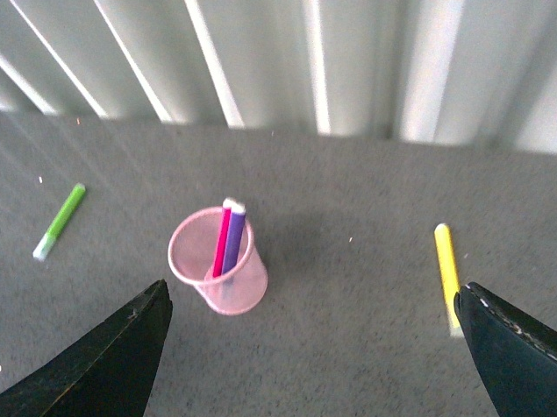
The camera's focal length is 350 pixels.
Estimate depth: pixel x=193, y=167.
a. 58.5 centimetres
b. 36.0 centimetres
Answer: a.
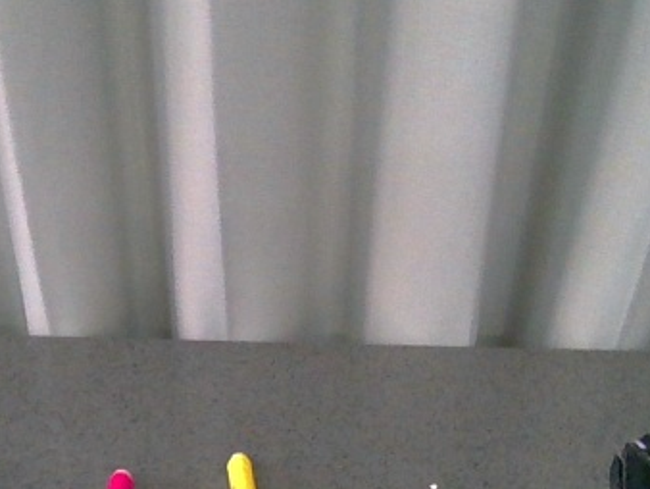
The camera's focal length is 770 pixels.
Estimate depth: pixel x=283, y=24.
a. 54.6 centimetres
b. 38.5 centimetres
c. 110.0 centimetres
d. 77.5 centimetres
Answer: a.
